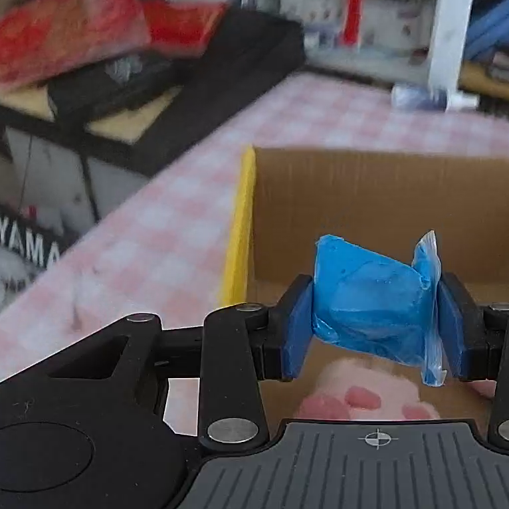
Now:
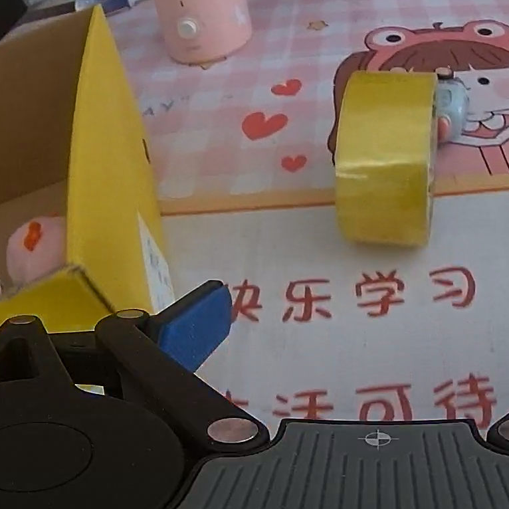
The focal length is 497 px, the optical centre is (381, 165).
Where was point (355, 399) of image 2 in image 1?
out of view
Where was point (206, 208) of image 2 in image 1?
out of view
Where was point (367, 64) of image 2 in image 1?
out of view
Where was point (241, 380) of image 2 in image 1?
out of view
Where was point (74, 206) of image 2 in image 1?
out of view
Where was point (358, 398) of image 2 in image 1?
out of view
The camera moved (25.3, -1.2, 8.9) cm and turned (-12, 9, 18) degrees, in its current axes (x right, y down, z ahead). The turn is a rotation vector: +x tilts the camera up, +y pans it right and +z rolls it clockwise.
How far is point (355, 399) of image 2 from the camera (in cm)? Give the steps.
Match in image 1: out of view, so can't triangulate
Depth by eye ≈ 20.6 cm
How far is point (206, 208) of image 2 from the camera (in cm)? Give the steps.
Match in image 1: out of view, so can't triangulate
Depth by eye ≈ 29.5 cm
